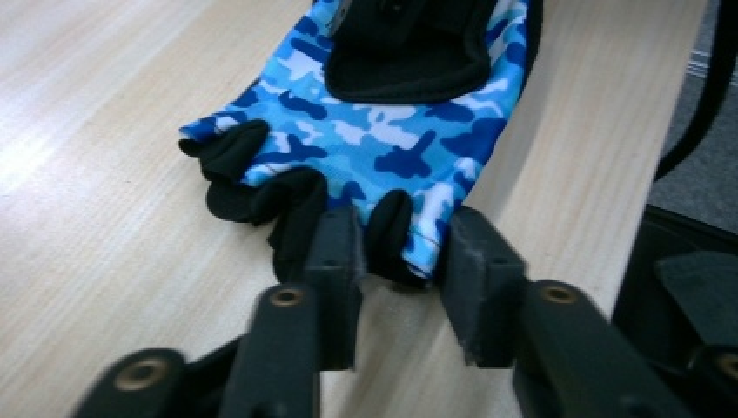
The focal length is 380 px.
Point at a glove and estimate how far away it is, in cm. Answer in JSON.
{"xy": [362, 126], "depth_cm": 12.4}
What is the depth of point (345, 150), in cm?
12.0
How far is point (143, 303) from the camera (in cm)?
11.4
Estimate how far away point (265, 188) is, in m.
0.094
